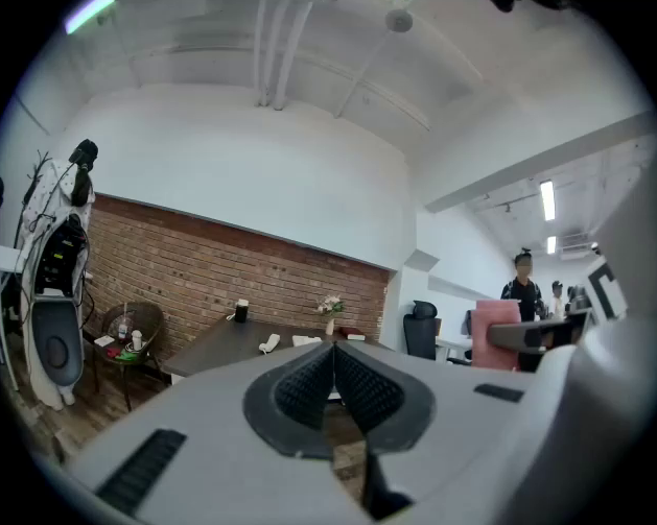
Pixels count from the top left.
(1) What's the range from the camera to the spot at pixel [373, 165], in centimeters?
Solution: I'd say 156.3 centimeters.
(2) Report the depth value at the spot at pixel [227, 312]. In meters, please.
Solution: About 1.065 meters.
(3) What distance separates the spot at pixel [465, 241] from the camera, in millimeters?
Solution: 2134 millimeters, roughly.
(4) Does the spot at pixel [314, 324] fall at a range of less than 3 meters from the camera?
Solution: yes
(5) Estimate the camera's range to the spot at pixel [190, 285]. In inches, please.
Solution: 38.8 inches.
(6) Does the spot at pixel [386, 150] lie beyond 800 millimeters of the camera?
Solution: yes
